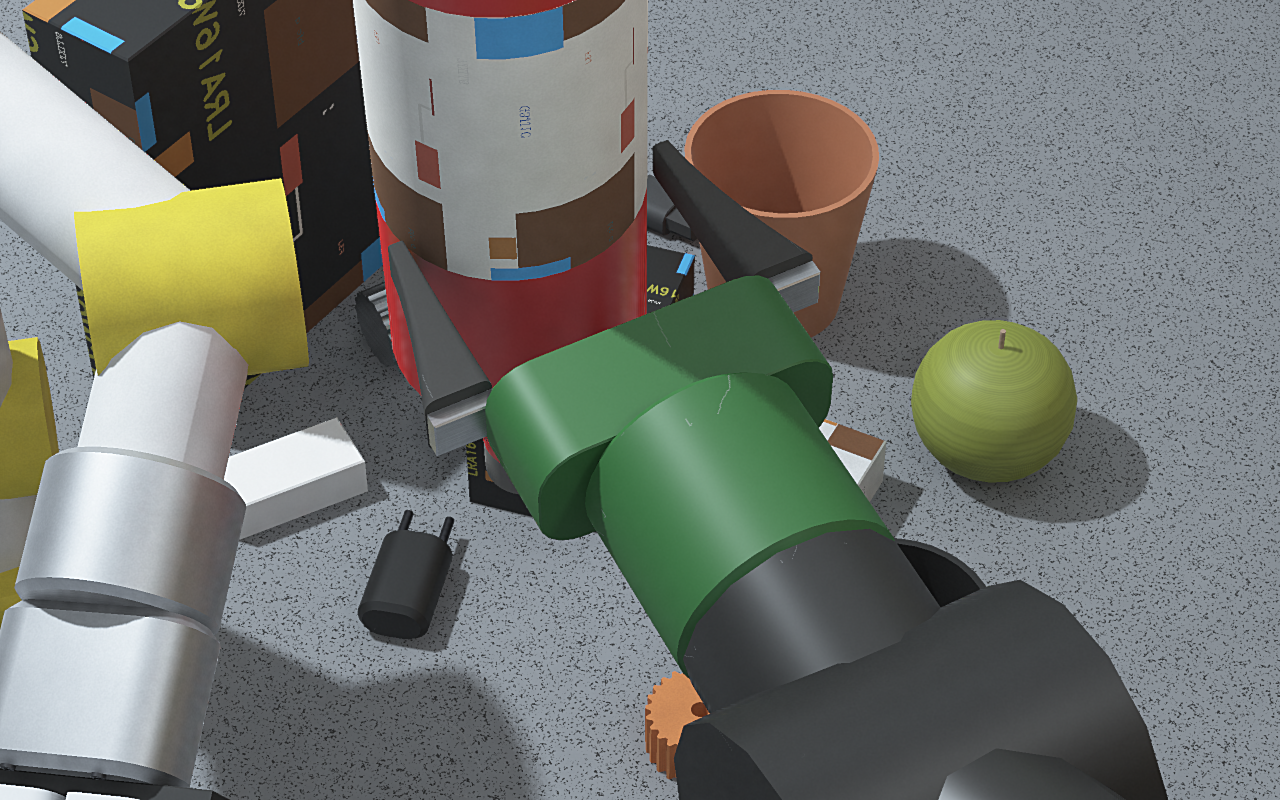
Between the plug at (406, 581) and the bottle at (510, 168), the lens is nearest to the bottle.
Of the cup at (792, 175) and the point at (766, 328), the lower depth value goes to the point at (766, 328).
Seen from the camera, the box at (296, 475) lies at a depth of 128 centimeters.
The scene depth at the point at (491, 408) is 85 centimeters.
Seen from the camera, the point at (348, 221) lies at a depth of 136 centimeters.
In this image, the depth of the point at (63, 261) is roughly 98 centimeters.
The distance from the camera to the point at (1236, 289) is 140 centimeters.
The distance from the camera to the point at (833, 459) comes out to 82 centimeters.
